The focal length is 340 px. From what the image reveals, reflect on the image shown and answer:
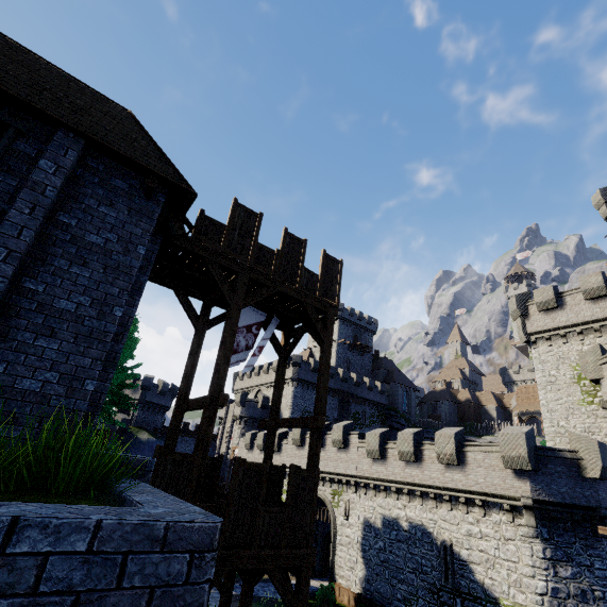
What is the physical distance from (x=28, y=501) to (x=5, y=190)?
236 inches

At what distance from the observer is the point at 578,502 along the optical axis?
1647 cm

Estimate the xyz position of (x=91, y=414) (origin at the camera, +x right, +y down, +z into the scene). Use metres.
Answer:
(-4.74, 2.50, 7.52)

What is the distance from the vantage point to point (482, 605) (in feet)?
55.9

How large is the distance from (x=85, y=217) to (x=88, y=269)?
113 centimetres

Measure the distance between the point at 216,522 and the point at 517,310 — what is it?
103 ft

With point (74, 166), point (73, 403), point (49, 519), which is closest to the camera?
point (49, 519)

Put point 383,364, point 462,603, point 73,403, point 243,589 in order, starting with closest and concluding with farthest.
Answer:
point 73,403, point 243,589, point 462,603, point 383,364

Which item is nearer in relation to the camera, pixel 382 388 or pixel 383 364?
pixel 382 388

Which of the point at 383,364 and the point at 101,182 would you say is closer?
the point at 101,182

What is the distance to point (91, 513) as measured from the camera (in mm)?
2178

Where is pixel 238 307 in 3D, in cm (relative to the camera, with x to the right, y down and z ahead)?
(-203, 17, 1068)

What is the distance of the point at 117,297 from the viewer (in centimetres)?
691

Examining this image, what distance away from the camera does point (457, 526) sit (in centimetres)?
1936

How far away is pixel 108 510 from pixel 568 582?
22396 millimetres

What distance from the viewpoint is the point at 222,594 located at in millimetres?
12016

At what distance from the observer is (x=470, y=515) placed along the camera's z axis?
62.6 ft

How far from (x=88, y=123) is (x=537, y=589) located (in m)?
25.0

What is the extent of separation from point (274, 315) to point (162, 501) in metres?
11.2

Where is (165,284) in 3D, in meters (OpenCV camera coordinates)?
(-5.07, -0.66, 12.53)

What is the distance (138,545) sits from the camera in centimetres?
215

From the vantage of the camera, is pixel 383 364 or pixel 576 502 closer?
pixel 576 502

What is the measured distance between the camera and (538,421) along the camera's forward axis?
64.6m
